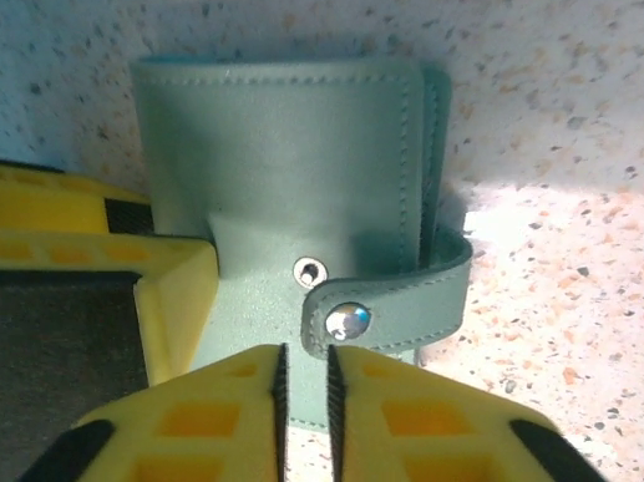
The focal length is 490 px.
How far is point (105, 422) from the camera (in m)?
0.064
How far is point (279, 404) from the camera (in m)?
0.078
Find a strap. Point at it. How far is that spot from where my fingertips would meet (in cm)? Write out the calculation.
Where the fingertips would meet: at (308, 369), depth: about 9.3 cm
Strap: at (402, 302), depth: about 11.2 cm
Ahead = object depth - fingertip depth = 11.2 - 9.3 = 1.9 cm
Right of the fingertips: about 2.2 cm
Down from the fingertips: about -0.8 cm
Distance = sqrt(ahead^2 + right^2 + down^2) = sqrt(1.9^2 + 2.2^2 + (-0.8)^2) = 3.0 cm
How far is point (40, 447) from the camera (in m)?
0.087
